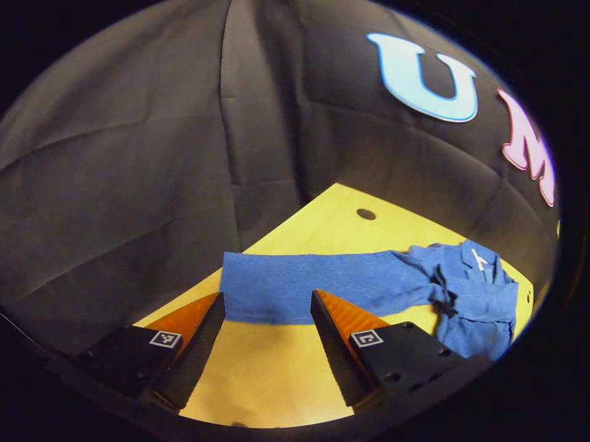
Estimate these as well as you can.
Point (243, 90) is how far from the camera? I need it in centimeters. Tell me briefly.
Around 48.6 centimetres.
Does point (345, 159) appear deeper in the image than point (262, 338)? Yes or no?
yes
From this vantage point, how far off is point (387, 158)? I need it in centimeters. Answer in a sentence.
It's about 52.2 centimetres away.
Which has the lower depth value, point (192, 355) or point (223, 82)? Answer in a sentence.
Point (192, 355) is closer to the camera.
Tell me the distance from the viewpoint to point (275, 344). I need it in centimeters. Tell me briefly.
Roughly 19.2 centimetres from the viewpoint.
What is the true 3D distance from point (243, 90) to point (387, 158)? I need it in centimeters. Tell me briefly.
Around 50.8 centimetres, point to point.
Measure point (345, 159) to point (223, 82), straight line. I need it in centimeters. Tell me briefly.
Best guess: 49.4 centimetres.
